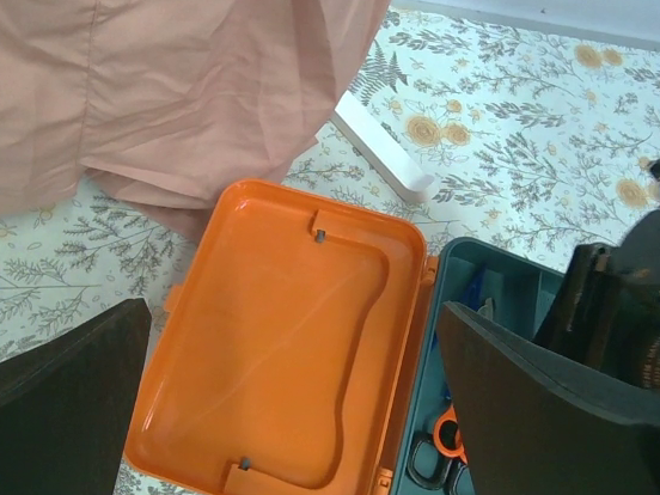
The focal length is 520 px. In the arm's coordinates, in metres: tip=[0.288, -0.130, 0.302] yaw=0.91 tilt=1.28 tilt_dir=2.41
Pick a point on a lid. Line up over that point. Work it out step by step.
Lid: at (267, 391)
Going straight down, the gripper lands at: (230, 399)
Error right in the picture ≈ 0.025 m
Error up in the picture ≈ 0.005 m
Picture right, in the arm's axes = (cos(yaw), sin(yaw)) = (cos(0.91), sin(0.91)) = (0.614, 0.790)
Picture up, in the arm's axes = (-sin(yaw), cos(yaw)) = (-0.790, 0.614)
Move = error right × picture right + error up × picture up = 0.025 × (0.614, 0.790) + 0.005 × (-0.790, 0.614) = (0.011, 0.023) m
Target = tip + move = (0.288, -0.130) + (0.011, 0.023) = (0.299, -0.107) m
Length of the move = √(0.011² + 0.023²) = 0.025 m
Already lined up (within 0.02 m)? 0.025 ≥ 0.02, so no
